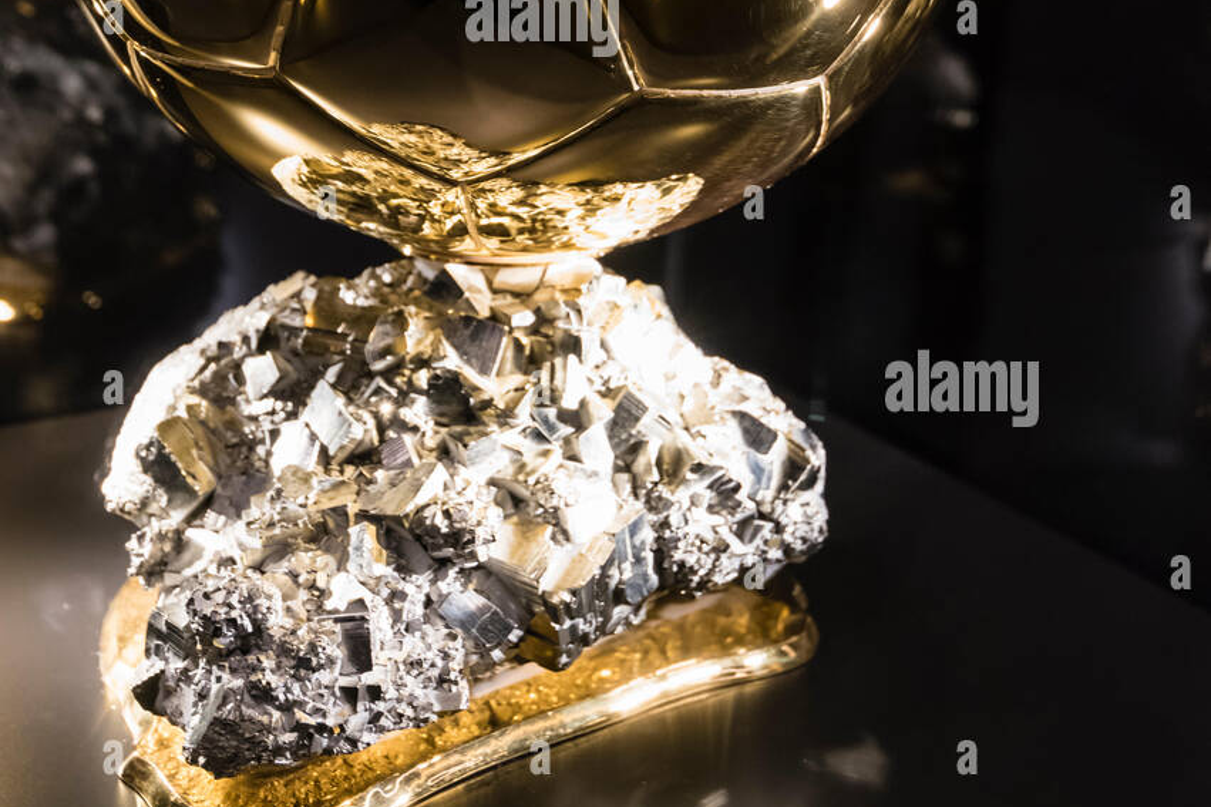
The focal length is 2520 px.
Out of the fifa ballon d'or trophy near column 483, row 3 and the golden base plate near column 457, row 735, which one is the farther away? It would be the golden base plate.
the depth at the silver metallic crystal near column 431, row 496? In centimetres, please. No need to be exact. It's roughly 57 centimetres from the lens.
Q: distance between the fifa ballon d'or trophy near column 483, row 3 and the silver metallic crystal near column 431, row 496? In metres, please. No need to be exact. Just about 0.13 metres.
